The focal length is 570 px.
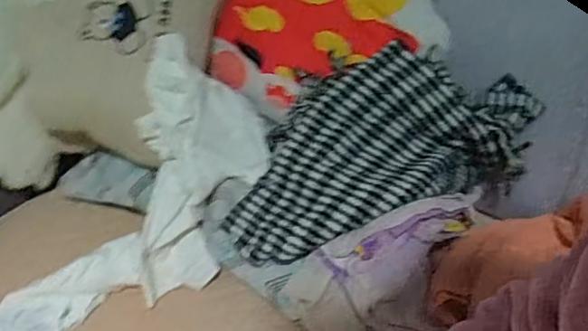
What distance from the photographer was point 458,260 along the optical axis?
2.408ft

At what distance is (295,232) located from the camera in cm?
67.4

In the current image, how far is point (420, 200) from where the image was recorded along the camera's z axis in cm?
66.9

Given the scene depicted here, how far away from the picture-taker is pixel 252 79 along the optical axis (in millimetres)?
876

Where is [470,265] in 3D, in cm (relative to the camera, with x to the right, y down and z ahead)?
(22.8, 12.9, 73.4)

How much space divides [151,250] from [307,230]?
0.22m

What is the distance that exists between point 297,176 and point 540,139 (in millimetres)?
323

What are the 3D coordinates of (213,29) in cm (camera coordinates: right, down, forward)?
(-11.8, -20.1, 84.0)

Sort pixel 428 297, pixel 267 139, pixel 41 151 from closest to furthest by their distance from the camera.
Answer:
1. pixel 428 297
2. pixel 267 139
3. pixel 41 151

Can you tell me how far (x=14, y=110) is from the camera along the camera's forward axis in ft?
2.90

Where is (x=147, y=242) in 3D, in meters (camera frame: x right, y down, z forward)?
(-0.190, 0.101, 0.741)

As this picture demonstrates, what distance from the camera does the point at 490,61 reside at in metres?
0.72

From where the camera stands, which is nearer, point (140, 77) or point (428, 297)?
point (428, 297)

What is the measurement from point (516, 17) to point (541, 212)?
0.28 metres

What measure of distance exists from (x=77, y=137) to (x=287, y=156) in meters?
0.32

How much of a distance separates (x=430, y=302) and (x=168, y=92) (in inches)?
16.27

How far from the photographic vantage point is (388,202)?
2.159 ft

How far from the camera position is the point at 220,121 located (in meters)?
0.77

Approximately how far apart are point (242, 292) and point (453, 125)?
0.34 m

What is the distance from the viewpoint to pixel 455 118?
0.69 metres

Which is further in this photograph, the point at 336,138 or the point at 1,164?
the point at 1,164

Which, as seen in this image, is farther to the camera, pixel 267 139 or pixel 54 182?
pixel 54 182

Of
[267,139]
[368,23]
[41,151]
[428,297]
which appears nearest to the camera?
[428,297]
